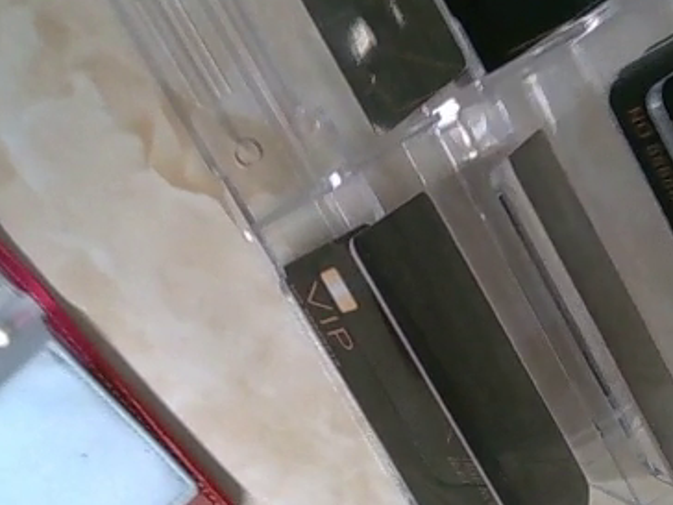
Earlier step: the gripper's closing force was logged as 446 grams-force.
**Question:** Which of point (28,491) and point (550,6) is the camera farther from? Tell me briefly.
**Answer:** The more distant is point (28,491).

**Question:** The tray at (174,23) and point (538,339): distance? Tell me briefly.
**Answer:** Straight line: 12.5 centimetres.

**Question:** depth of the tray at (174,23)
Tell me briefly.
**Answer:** 19.5 centimetres from the camera.

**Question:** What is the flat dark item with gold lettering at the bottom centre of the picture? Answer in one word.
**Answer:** Card

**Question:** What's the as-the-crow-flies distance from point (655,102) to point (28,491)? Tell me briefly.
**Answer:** roughly 17.9 centimetres

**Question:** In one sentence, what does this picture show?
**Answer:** A clear plastic organizer holding dark cards, one marked VIP, sits on a beige marbled surface beside a red-edged object.

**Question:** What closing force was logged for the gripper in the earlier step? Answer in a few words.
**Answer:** 446 grams-force

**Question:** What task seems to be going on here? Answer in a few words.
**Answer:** Sorting cards into an organizer

